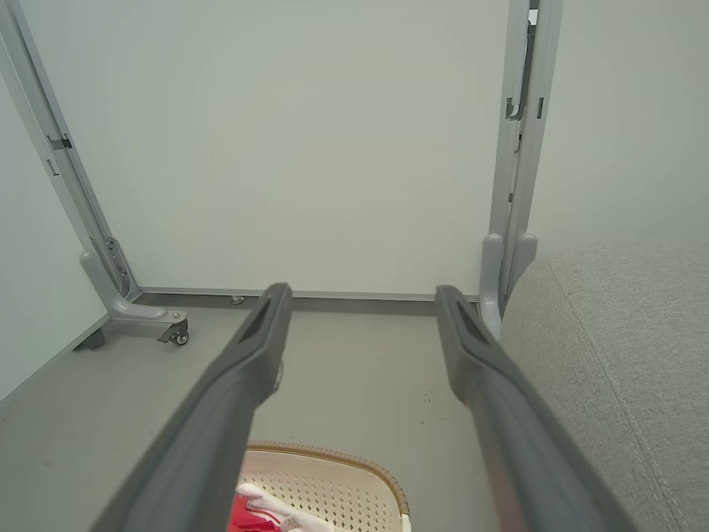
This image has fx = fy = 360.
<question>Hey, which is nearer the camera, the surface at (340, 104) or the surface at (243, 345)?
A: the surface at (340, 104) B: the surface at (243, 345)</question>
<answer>B</answer>
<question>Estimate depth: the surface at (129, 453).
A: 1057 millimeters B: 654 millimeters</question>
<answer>B</answer>
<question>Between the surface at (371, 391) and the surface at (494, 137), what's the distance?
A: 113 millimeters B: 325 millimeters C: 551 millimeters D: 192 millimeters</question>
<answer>C</answer>
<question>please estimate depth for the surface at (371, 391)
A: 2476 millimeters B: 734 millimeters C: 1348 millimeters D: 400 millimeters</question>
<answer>B</answer>
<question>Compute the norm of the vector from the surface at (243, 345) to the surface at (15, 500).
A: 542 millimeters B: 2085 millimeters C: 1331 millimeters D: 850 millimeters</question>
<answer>D</answer>
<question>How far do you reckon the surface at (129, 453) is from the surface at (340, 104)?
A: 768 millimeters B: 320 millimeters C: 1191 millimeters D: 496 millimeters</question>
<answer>A</answer>
